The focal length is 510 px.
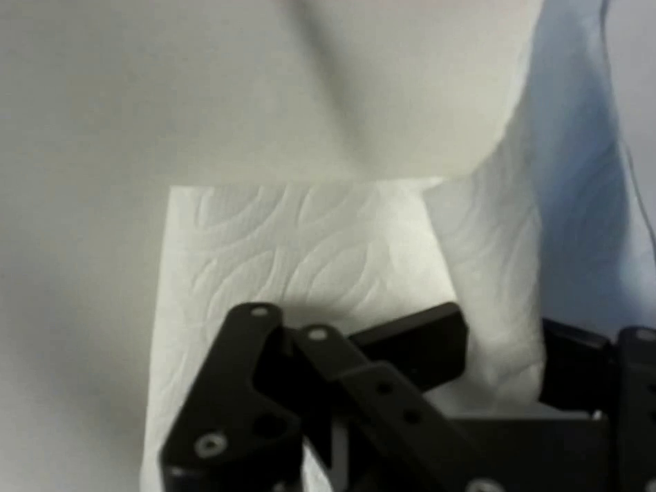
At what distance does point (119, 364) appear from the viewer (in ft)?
0.570

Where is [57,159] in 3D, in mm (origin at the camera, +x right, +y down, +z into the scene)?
(-75, -24, 146)

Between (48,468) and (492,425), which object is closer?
(492,425)

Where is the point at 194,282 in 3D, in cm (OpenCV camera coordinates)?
(-3.8, 1.0, 14.8)

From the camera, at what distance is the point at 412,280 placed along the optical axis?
0.487 ft

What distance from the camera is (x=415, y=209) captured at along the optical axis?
14.9cm

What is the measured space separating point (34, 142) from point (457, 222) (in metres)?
0.118

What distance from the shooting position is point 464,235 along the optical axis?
0.136 meters

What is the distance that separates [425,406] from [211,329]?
78mm

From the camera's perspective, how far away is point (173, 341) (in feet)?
0.486

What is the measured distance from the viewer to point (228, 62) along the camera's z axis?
0.457ft

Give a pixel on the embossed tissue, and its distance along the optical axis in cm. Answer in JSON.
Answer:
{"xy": [242, 239], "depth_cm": 14.8}

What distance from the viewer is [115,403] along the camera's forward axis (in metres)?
0.179

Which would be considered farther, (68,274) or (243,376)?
(68,274)

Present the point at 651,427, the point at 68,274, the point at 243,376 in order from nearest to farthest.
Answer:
the point at 651,427, the point at 243,376, the point at 68,274

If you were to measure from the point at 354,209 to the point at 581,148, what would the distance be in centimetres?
7.0

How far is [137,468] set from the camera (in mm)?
191

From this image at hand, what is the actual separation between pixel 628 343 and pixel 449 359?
0.046 metres
